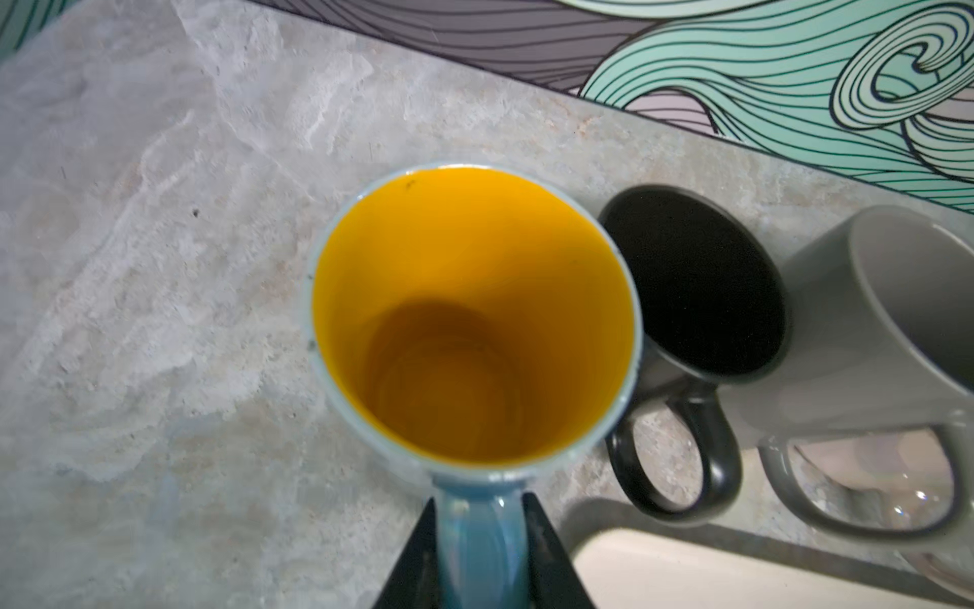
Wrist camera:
Tell me the up/down offset of the black mug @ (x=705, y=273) relative to the end effector's line of sight in the wrist image.
(A) down by 30 millimeters
(B) up by 30 millimeters
(B)
After going 45 millimeters forward, am I still short of the black mug?
(A) Yes
(B) No
(A)
Give me the side offset to the black mug, measured from the fingertips.
(A) right by 106 millimeters
(B) left by 106 millimeters
(A)
